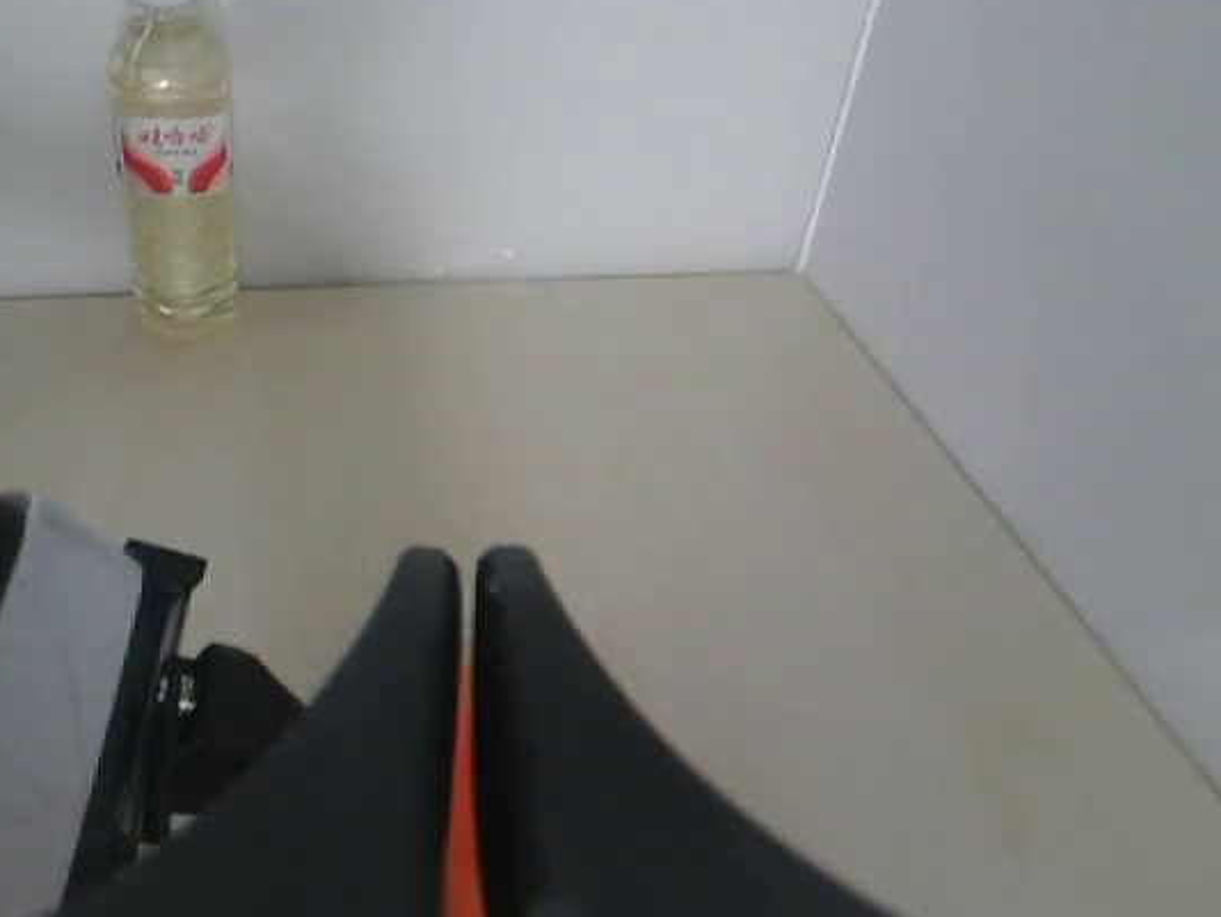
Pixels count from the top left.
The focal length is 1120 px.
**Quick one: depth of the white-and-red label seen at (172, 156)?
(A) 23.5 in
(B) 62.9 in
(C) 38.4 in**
A

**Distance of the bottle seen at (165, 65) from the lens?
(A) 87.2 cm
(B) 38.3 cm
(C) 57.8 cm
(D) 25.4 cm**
C

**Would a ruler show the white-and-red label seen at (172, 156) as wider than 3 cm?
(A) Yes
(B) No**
A

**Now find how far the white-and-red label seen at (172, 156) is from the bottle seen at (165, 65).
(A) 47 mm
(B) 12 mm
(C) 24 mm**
A

